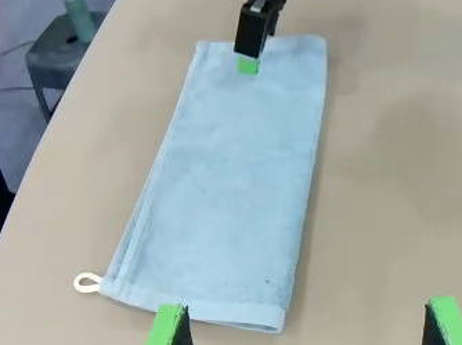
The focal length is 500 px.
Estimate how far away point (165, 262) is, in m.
0.46
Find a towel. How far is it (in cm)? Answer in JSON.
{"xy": [238, 175], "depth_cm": 50.8}
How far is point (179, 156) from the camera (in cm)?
52.2
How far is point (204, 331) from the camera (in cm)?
41.9
